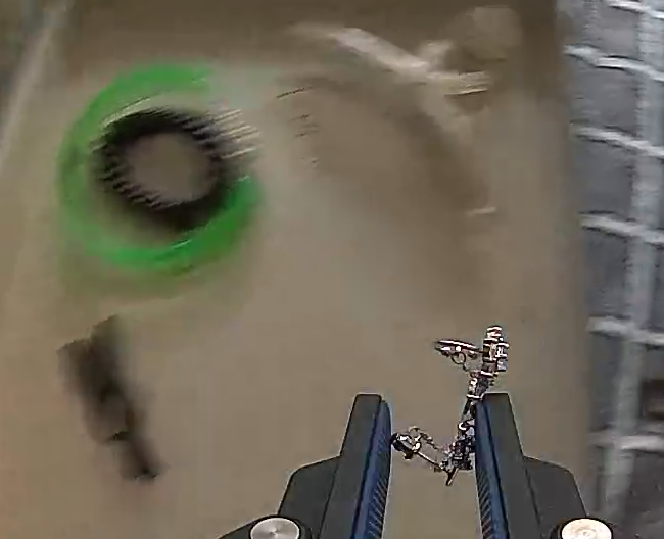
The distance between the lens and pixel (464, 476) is 7.6 inches.
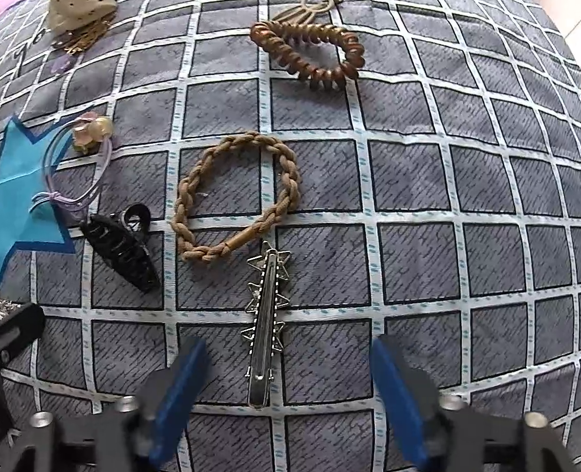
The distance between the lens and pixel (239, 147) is 5.4 inches.
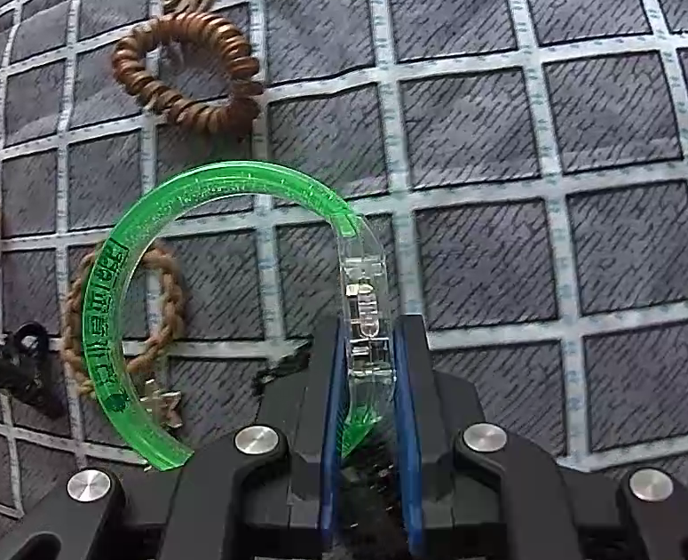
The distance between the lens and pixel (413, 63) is 6.0 inches.
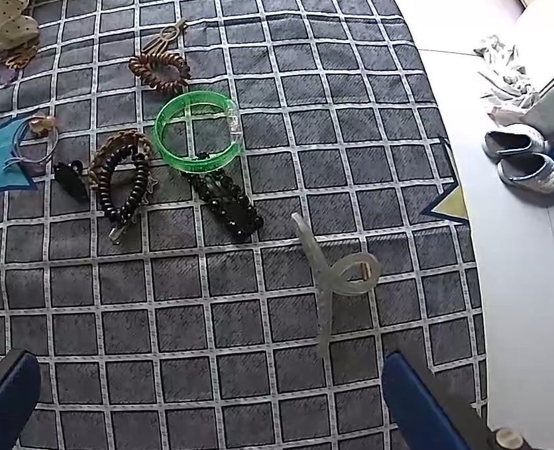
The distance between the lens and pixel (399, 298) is 12.6 inches.
